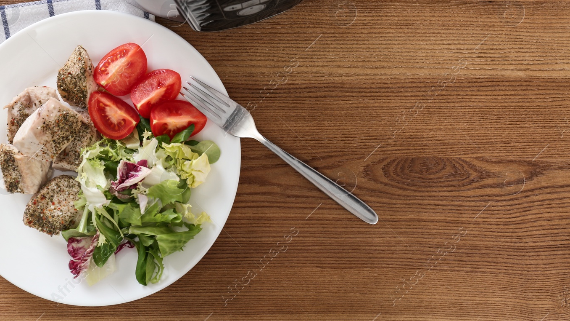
Q: What's the 3D distance the red tomato wedge near 121,69 to the silver fork near 248,129?
A: 13.1cm
Q: How broad is the frisee lettuce?
A: 12.5cm
Q: how wide would u say the red tomato wedge near 121,69 is
A: 3.7cm
